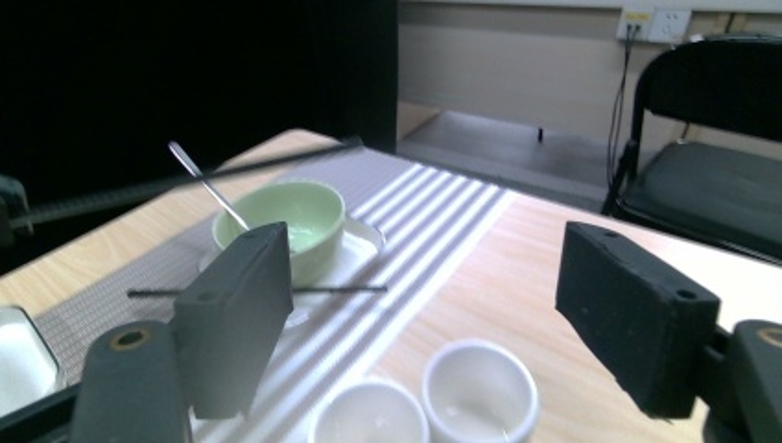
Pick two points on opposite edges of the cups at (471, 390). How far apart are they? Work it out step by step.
Physical span ≈ 6.2 cm
Edges: (421, 390), (535, 390)
Span in the image = 535 - 421 = 114 px
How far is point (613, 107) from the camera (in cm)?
134.5
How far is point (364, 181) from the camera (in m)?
0.537
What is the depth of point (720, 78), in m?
0.650
